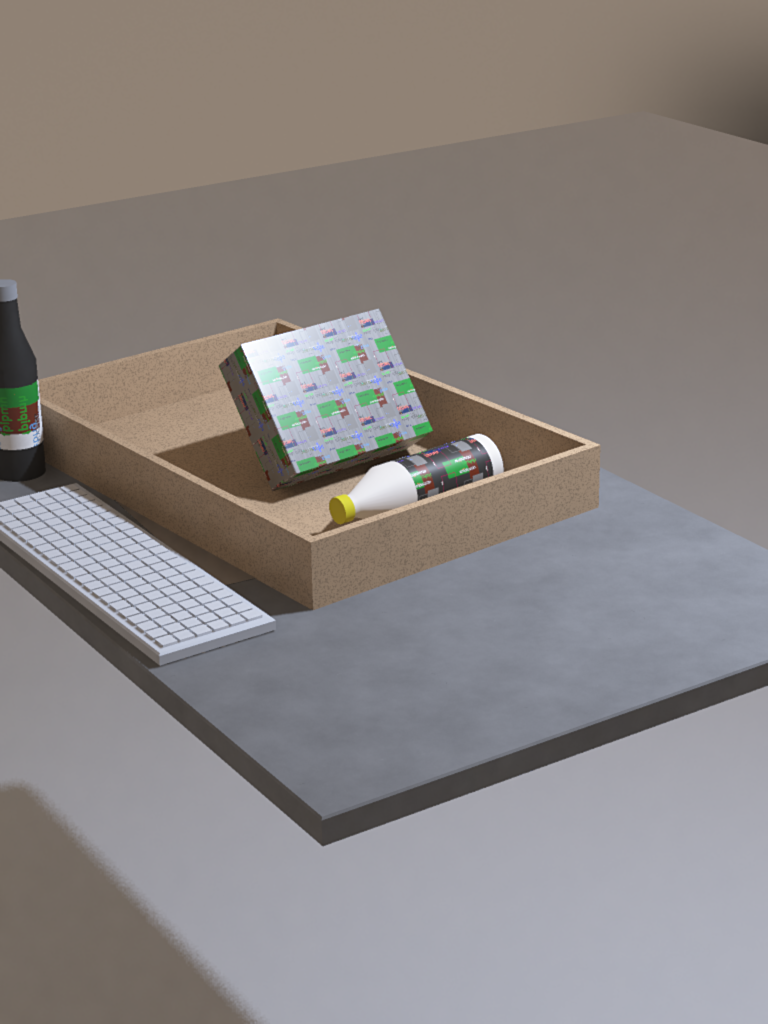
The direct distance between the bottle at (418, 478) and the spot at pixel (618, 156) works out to 5.72 meters.
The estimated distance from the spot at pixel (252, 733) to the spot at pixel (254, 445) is 0.58 meters.
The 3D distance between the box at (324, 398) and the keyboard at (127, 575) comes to 0.36 meters.
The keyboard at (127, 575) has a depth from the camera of 2.11 meters.
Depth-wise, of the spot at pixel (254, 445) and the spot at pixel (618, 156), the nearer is the spot at pixel (254, 445).
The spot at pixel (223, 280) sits 6.36 meters from the camera.
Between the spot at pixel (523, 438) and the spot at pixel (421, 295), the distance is 3.88 meters.
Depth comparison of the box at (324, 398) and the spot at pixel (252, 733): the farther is the box at (324, 398).
